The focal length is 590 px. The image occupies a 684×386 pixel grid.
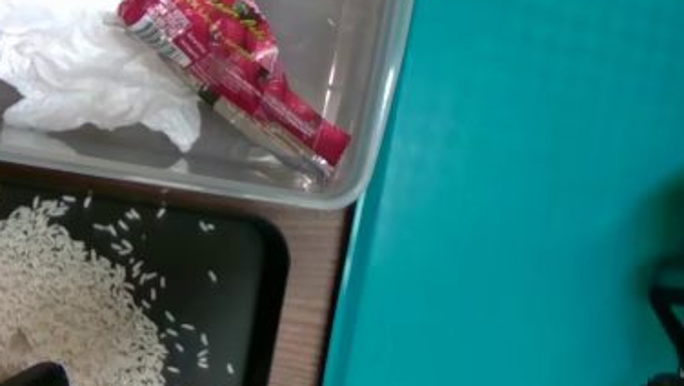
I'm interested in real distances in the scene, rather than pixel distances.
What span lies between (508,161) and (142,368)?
0.252 metres

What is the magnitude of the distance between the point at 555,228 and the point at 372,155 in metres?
0.186

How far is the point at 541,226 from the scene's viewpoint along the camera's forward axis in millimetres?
380

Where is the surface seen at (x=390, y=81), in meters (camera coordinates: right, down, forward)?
(0.021, -0.048, 0.251)

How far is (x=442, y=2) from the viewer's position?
14.12 inches

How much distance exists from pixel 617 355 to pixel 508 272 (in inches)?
4.02

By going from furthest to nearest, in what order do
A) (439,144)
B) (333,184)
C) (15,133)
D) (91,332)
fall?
(439,144) → (91,332) → (15,133) → (333,184)

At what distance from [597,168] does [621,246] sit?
5.6 centimetres

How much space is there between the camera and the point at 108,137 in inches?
12.47

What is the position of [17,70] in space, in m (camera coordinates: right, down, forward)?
(-0.163, -0.062, 0.300)

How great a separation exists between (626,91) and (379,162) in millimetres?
176

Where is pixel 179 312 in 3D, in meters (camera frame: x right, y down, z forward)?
(-0.093, 0.068, 0.340)

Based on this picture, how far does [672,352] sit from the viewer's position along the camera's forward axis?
40.4cm

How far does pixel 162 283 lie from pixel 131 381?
0.192ft

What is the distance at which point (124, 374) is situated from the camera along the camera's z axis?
337mm

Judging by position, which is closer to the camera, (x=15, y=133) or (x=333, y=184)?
(x=333, y=184)

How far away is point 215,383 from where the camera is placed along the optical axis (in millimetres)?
347

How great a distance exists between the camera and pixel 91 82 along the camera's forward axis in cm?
30.5

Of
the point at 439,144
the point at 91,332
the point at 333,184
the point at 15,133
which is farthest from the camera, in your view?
the point at 439,144

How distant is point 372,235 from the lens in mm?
358

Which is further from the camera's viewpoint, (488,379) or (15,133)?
(488,379)

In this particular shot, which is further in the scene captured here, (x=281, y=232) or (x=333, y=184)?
(x=281, y=232)

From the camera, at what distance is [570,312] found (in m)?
0.388
